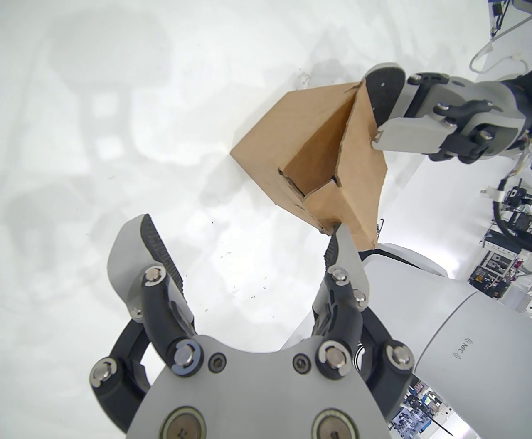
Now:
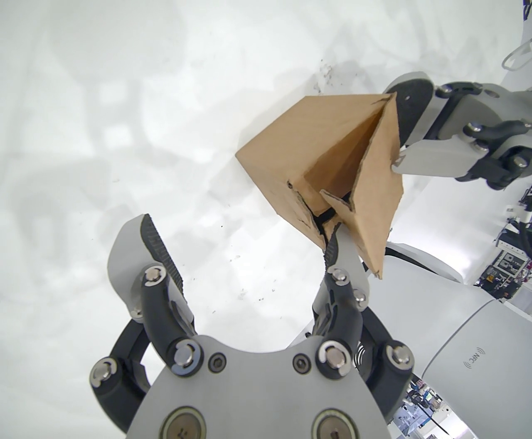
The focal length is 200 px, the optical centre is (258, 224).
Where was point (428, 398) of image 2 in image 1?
[426, 402]
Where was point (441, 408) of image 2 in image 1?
[440, 411]
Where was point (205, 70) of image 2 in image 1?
[194, 77]
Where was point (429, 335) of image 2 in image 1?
[418, 328]
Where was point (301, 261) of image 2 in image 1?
[290, 258]
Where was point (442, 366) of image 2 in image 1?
[432, 358]
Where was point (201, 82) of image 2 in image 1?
[190, 87]
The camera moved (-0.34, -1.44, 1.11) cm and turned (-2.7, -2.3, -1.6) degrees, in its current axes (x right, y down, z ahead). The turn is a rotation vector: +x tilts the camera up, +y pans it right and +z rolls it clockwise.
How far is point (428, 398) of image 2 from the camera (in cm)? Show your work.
In image 1: (426, 402)
Lens distortion: too large to triangulate
Estimated depth ~ 439.0 cm
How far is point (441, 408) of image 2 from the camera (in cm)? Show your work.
In image 1: (440, 411)
Lens distortion: too large to triangulate
Estimated depth ~ 451.0 cm
